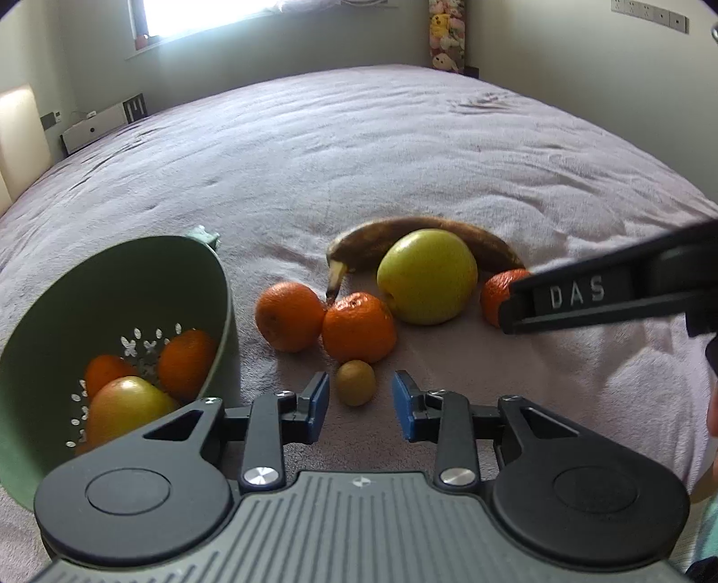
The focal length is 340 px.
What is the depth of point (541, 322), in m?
0.091
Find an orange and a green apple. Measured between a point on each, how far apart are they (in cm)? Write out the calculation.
Orange: at (357, 331), depth ≈ 19.8 cm
Green apple: at (427, 276), depth ≈ 21.0 cm
Difference across the image ≈ 5.5 cm
Depth difference = 21.0 − 19.8 = 1.2 cm
Total distance = √(difference across the image² + depth difference²) = √(5.5² + 1.2²) = 5.6 cm
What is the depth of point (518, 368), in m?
0.197
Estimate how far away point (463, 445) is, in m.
0.073
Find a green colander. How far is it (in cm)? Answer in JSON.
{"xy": [133, 296], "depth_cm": 22.1}
